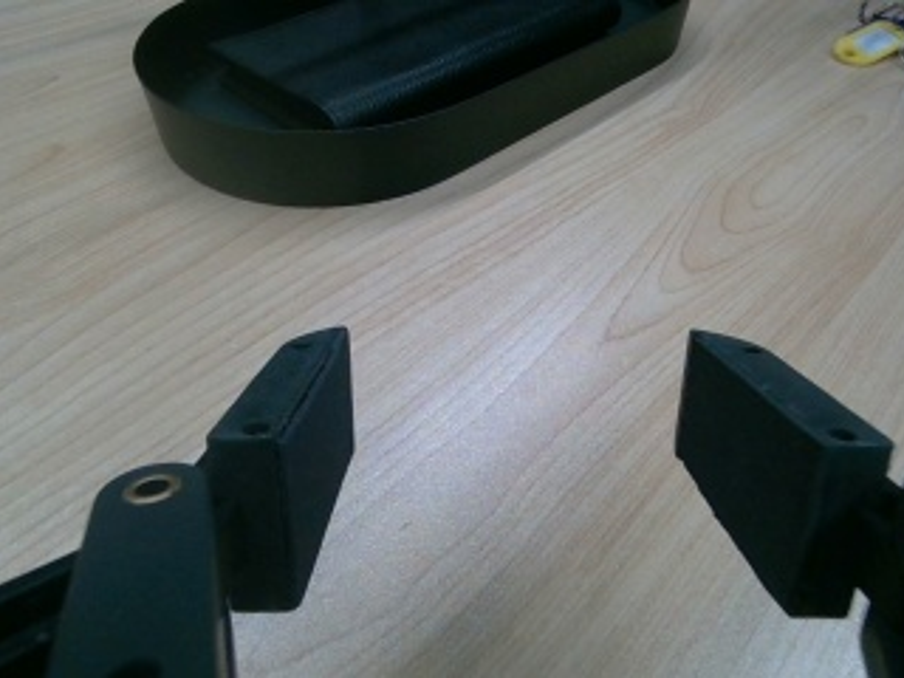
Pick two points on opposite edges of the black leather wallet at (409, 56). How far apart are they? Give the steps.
Real size ≈ 18.8 cm
Edge pixels: (228, 79), (604, 32)
Apparent size = √((604 − 228)² + (79 − 32)²) = 379 px
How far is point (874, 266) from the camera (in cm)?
21.3
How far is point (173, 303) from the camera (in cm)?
19.2
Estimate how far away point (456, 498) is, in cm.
15.1
